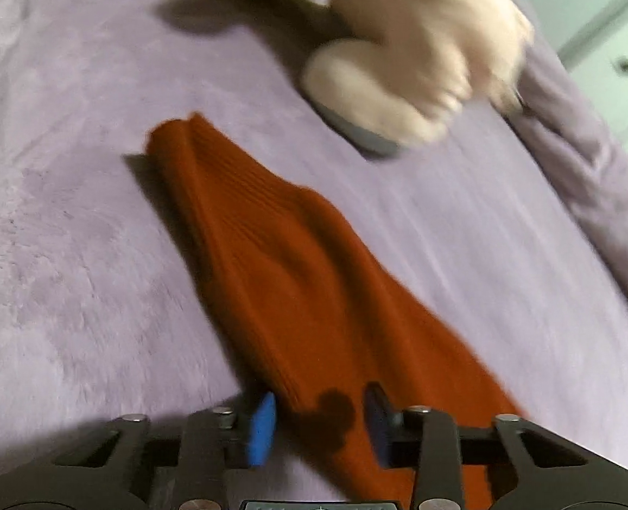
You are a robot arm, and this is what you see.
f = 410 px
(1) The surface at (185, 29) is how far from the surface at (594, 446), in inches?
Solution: Roughly 19.4 in.
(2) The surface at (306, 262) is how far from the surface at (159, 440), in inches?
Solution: Roughly 4.4 in.
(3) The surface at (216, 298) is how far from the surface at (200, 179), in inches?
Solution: Roughly 2.2 in.
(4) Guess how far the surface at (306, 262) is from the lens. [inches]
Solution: Roughly 7.1 in.
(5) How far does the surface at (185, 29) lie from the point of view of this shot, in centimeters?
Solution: Roughly 26.0 cm.
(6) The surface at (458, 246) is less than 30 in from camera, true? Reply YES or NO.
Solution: YES.
